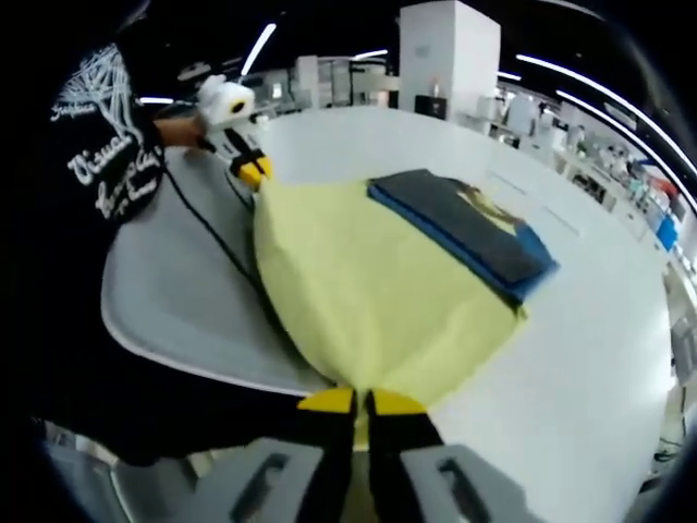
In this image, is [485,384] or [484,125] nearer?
[485,384]

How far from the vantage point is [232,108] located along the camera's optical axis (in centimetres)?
20.1

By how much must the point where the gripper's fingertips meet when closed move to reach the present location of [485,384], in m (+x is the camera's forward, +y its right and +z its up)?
(0.033, 0.098, -0.035)

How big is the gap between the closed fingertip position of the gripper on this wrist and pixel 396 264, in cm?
13.0

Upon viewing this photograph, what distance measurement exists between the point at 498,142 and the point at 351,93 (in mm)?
5290

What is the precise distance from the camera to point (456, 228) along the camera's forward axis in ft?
0.947

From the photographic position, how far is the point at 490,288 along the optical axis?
0.739 feet

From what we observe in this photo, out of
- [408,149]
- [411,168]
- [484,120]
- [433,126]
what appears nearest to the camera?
[411,168]

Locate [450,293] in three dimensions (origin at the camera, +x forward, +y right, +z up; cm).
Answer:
(21.5, 9.2, -1.4)

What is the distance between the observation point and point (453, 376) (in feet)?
0.514

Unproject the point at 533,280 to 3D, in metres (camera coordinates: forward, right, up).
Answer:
(0.225, 0.218, -0.002)

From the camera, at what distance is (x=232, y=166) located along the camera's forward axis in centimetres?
25.5

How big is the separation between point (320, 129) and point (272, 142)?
21.0 cm

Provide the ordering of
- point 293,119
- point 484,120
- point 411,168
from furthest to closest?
point 484,120, point 293,119, point 411,168

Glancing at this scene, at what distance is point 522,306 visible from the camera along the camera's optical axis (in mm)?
206

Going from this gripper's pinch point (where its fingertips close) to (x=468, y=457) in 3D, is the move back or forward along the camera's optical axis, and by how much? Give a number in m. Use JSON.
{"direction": "back", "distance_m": 0.080}

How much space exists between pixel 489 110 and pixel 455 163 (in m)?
2.416

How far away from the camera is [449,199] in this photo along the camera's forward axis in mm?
341

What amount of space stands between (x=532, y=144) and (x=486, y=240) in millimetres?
2374

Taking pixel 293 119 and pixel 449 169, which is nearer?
pixel 449 169

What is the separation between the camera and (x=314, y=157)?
1.726 feet

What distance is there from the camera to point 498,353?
0.177 meters

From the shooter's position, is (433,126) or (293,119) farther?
(293,119)

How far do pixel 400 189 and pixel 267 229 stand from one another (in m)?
0.246

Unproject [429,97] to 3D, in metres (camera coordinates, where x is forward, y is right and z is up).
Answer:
(1.961, 0.838, 2.132)

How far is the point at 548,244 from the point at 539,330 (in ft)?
0.702

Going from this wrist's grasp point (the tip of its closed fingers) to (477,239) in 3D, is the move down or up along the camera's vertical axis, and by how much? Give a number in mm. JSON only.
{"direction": "up", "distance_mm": 109}
